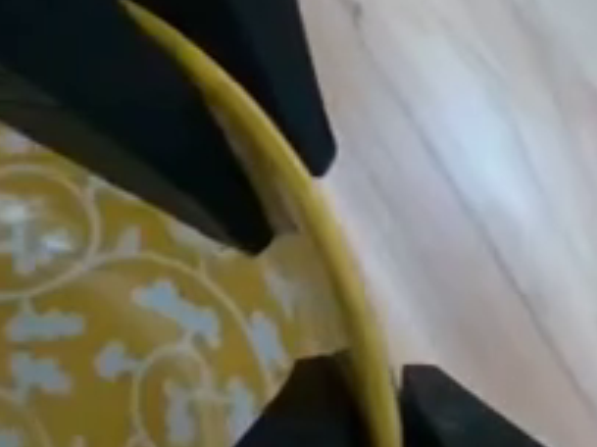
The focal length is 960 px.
<question>What's the 3D distance the point at (30,339) to the point at (363,430)? Reply in plain English.</question>
<answer>Somewhere around 8 centimeters.</answer>
<question>How far does the point at (30,339) lie from the point of view of this shot? Reply in plain English.</question>
<answer>The depth is 15 centimeters.</answer>
<question>Which is nearer in depth, the point at (395,69) or the point at (151,242)? Reply in plain English.</question>
<answer>Going with the point at (151,242).</answer>
<question>How much distance separates the camera from the point at (251,224)? Reply in plain English.</question>
<answer>Estimated at 11 centimeters.</answer>
<question>Let me know whether the point at (386,80) is farther from the camera than 40 centimeters.</question>
<answer>No.</answer>
<question>What's the z-distance of the point at (363,430) from the camera? Reply in plain English.</question>
<answer>The camera is 9 centimeters from the point at (363,430).</answer>
<question>Find the depth of the point at (436,251). Reply in plain English.</question>
<answer>30 centimeters.</answer>
